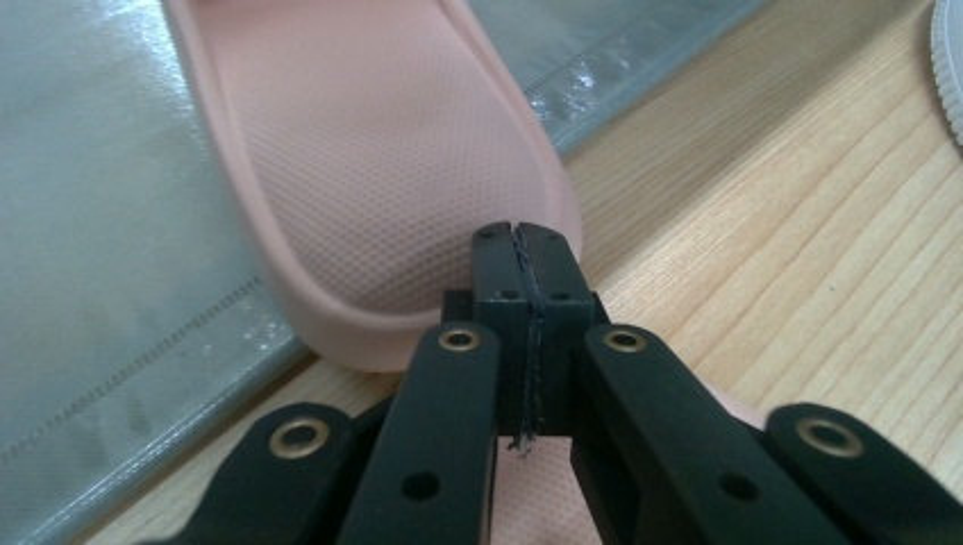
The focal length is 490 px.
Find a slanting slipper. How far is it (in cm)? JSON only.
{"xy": [387, 153], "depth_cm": 11.7}
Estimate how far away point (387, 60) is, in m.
0.135
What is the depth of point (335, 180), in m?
0.115
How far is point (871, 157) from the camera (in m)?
0.183
